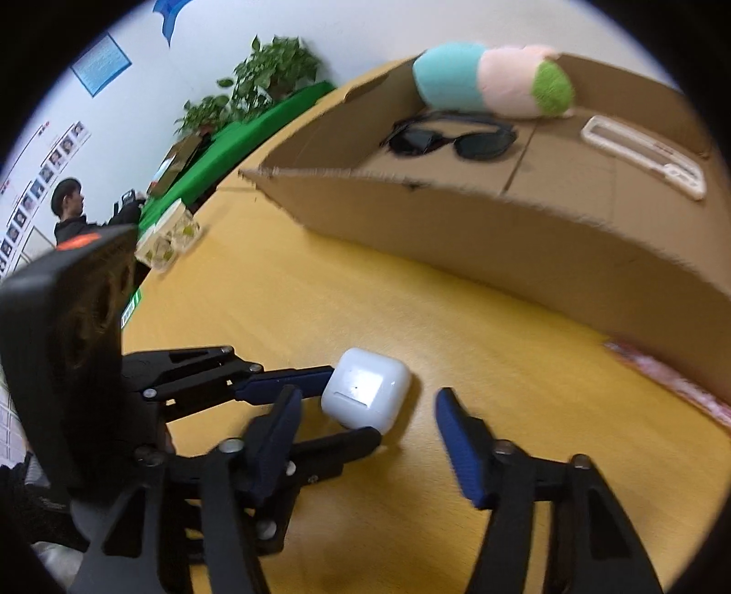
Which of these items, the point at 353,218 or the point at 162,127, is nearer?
the point at 353,218

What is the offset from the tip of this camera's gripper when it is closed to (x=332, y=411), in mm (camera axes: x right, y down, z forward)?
(-19, 13, 13)

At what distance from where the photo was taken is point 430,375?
0.148 metres

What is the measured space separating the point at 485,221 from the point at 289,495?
131mm

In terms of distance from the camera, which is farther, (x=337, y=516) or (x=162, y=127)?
(x=162, y=127)

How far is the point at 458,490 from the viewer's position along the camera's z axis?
4.43 inches

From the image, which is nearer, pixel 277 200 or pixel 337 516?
pixel 337 516

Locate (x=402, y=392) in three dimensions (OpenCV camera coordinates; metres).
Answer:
(0.018, 0.038, 0.136)

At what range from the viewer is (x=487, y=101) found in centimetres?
21.5

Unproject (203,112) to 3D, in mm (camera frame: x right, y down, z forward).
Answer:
(-1167, -1461, 1357)

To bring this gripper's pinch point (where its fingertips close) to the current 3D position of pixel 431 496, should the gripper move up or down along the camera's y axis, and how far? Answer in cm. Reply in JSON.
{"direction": "down", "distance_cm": 5.2}

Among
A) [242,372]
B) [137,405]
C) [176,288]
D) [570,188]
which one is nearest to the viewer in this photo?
[137,405]

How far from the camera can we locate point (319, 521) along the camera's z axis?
0.127 m

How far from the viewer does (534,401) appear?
11.8cm

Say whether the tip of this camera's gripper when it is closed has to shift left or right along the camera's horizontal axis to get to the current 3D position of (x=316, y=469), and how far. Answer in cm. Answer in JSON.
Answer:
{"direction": "left", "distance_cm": 2.1}

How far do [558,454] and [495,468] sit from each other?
67 mm

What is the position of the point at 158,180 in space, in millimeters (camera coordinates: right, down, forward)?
(-979, -642, 943)

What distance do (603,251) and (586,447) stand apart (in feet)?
0.303

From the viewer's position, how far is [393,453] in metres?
0.134

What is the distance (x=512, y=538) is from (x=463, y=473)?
35 mm

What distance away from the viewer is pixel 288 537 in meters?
0.126

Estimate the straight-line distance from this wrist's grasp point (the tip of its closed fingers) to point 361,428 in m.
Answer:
0.016

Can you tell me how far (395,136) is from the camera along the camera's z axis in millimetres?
258

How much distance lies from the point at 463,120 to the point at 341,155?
14.8cm

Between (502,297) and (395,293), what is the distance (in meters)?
0.069

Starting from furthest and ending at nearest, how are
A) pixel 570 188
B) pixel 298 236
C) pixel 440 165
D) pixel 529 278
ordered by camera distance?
pixel 298 236 → pixel 440 165 → pixel 570 188 → pixel 529 278

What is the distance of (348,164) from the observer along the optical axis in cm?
27.5
